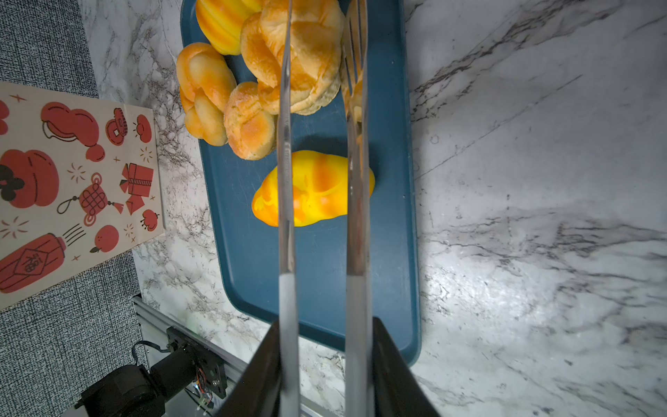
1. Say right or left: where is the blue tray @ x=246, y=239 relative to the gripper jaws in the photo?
Left.
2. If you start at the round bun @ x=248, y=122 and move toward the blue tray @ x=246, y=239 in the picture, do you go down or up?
Down.
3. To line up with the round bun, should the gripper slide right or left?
Left.
